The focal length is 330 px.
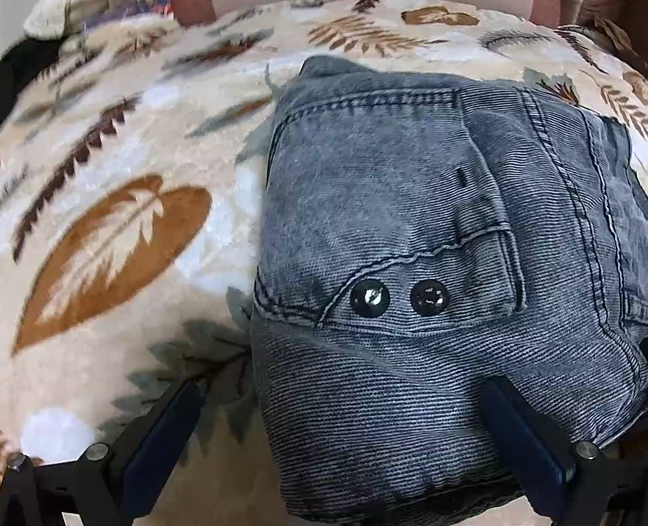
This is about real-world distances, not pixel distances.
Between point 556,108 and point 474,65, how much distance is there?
0.191 metres

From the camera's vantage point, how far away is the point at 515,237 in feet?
0.361

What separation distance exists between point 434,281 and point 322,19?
1.464 feet

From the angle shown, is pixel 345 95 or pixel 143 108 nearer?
pixel 345 95

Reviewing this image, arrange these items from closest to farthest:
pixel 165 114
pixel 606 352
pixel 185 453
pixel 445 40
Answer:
pixel 606 352, pixel 185 453, pixel 165 114, pixel 445 40

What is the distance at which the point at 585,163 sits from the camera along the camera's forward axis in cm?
13.0

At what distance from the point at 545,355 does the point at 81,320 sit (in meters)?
0.223

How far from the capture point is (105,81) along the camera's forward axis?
353 mm

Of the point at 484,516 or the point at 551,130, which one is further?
the point at 551,130

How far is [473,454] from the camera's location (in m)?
0.085

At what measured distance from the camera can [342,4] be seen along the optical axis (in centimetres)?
43.2

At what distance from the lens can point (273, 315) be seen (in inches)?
4.95

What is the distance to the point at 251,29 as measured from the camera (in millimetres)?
383

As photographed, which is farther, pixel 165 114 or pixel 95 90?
pixel 95 90

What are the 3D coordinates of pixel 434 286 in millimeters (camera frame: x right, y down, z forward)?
(40, 8, 116)

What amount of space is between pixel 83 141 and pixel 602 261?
41.7 centimetres

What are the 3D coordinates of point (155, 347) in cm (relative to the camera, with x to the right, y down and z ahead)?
(-8.1, 3.9, 14.1)

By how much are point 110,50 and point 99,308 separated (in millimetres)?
528

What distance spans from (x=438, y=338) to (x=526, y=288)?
3.8cm

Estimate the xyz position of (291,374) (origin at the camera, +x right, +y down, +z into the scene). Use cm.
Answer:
(-1.1, 3.8, 10.8)

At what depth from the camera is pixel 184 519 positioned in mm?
101

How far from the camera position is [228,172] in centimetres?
20.8

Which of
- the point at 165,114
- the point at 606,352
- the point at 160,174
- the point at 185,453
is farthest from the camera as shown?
the point at 165,114
